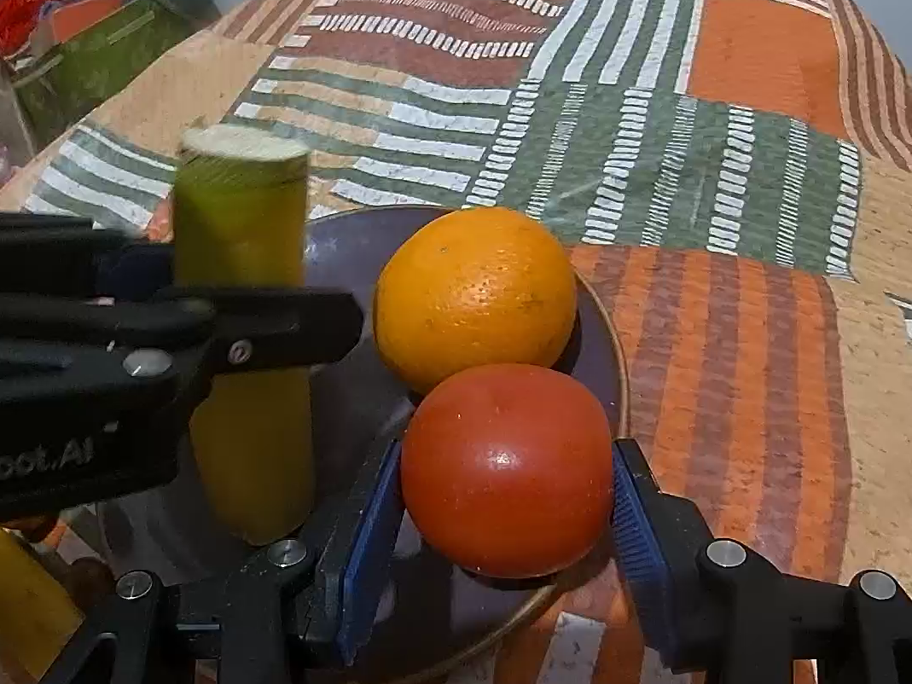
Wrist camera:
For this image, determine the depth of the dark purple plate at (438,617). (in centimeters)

12 cm

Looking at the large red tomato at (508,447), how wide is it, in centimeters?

4 cm

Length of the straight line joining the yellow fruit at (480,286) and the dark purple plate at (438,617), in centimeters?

9 cm

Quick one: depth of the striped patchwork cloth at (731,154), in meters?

0.26 m

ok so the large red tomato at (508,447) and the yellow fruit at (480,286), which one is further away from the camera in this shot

the yellow fruit

